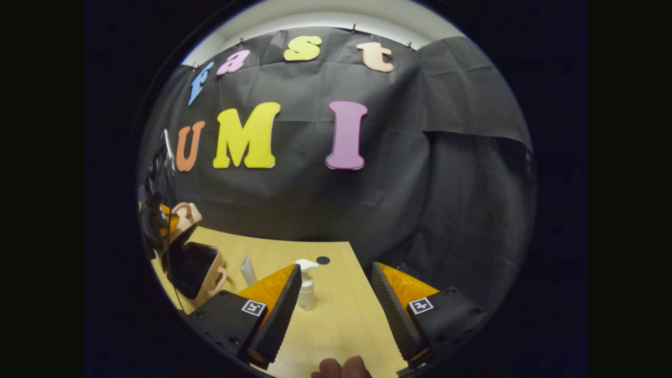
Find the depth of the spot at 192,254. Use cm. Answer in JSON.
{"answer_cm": 48.2}
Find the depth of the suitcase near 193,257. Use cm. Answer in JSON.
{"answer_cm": 48.0}
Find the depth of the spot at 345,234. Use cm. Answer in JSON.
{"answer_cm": 83.0}
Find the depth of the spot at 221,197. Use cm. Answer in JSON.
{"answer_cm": 69.7}
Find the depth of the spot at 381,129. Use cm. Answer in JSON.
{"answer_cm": 69.0}
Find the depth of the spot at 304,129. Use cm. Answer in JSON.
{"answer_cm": 64.4}
